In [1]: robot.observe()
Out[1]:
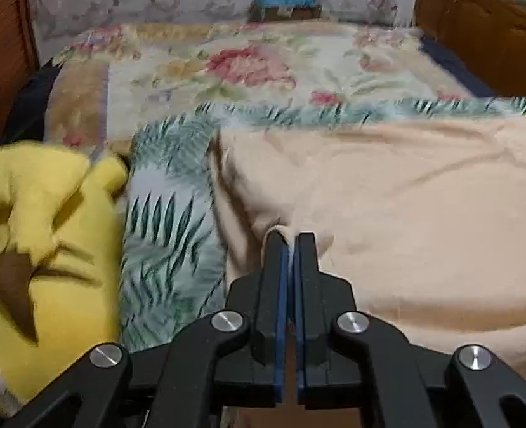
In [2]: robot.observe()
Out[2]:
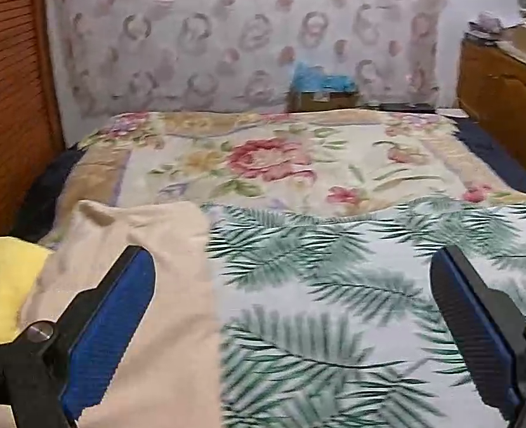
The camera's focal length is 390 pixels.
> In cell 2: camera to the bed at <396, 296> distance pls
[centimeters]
35.1 centimeters.
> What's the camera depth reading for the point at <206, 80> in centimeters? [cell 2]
199.8 centimeters.
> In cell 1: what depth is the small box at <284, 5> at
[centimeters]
178.4 centimeters.
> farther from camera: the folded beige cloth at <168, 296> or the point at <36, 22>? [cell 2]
The point at <36, 22>.
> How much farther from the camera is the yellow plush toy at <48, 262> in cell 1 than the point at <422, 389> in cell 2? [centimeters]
10.7 centimeters.
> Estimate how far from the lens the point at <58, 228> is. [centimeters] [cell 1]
43.5 centimeters.
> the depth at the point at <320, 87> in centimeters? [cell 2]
191.2 centimeters.
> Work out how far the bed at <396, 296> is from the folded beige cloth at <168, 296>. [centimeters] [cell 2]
20.7 centimeters.
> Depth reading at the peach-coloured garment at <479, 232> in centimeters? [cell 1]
27.2 centimeters.
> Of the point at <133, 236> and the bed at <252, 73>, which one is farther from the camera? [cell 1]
The bed at <252, 73>.
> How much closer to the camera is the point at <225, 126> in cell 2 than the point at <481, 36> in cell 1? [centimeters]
21.7 centimeters.
